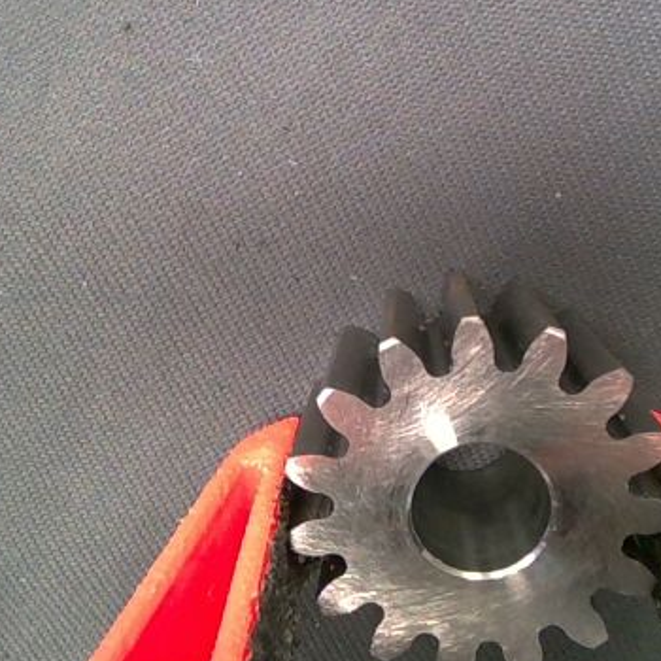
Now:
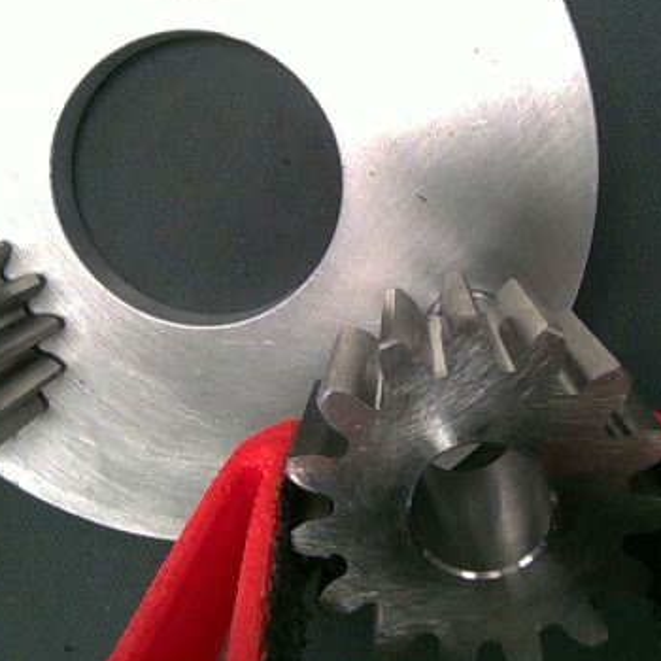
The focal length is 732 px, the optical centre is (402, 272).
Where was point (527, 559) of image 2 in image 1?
moved
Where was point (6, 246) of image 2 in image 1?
out of view
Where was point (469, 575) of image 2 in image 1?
moved
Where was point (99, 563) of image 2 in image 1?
out of view
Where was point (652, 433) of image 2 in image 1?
on the gripper
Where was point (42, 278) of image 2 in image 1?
out of view
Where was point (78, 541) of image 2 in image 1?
out of view
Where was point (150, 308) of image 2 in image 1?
out of view
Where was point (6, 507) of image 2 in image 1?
out of view
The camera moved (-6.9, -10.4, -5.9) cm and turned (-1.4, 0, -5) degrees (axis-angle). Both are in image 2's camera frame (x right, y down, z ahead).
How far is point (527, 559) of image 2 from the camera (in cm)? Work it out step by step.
In image 1: it moved, so can't triangulate
Depth by eye ≈ 7.7 cm
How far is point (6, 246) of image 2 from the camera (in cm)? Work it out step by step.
In image 1: out of view, so can't triangulate
Depth by eye ≈ 12.6 cm
